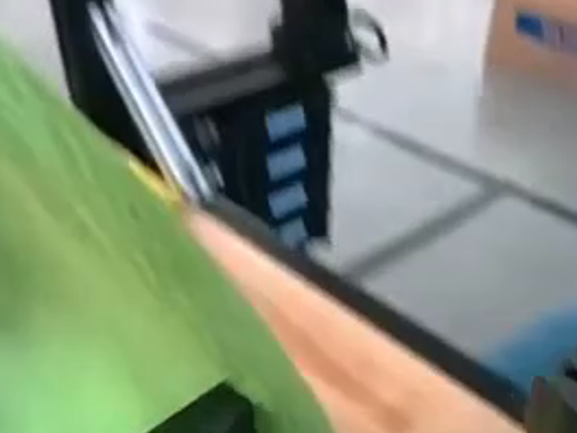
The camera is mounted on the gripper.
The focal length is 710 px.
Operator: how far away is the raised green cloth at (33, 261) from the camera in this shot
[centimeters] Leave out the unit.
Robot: 11.4
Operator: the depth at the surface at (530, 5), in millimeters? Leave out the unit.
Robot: 2916
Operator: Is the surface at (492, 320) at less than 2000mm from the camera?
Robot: yes
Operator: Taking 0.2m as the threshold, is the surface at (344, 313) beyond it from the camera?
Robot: yes
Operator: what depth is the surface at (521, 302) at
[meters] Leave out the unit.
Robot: 1.681
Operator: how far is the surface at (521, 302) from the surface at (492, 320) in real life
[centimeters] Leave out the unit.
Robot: 10.7
